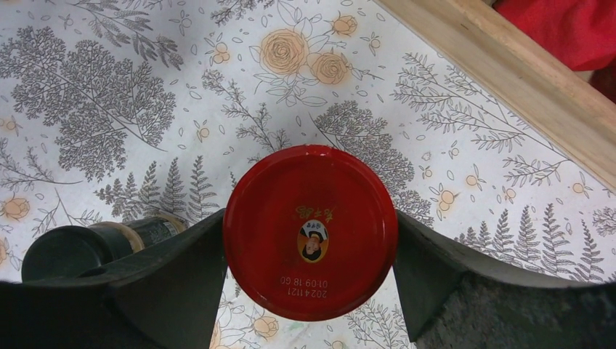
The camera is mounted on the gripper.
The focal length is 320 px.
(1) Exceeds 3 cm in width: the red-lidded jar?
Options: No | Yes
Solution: Yes
